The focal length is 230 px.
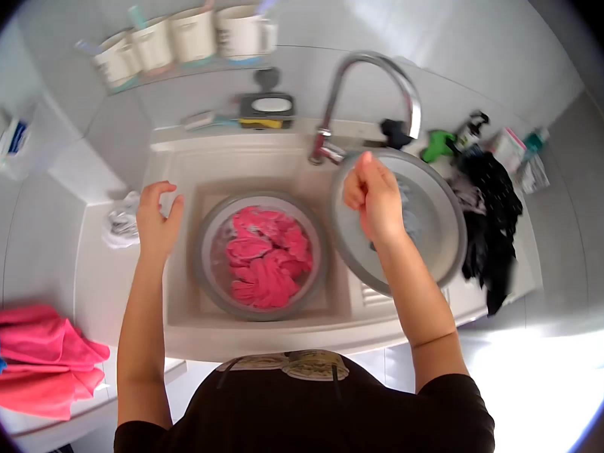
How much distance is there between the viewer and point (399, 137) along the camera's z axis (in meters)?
0.64

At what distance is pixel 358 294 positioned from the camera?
0.55 metres

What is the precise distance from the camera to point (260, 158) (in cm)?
64.6

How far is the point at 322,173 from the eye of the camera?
25.85 inches

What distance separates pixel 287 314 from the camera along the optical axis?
23.92 inches

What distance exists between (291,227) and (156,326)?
19.04 inches

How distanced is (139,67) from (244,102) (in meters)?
0.27

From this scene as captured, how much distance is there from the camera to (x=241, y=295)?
63.3 cm

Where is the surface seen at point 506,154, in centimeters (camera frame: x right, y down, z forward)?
(85.8, -30.3, 64.6)

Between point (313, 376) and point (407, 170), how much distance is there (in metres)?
0.70

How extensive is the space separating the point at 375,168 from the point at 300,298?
44.9 centimetres

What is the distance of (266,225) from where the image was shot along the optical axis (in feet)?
2.29

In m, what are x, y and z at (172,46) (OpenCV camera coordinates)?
(-0.230, -0.326, 0.273)

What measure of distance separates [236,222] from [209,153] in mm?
226

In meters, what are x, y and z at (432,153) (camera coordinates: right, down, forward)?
(0.455, -0.254, 0.691)

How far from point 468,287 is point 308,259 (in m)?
0.52

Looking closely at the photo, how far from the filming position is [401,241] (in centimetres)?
27.8

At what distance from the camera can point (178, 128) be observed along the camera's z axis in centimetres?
54.5
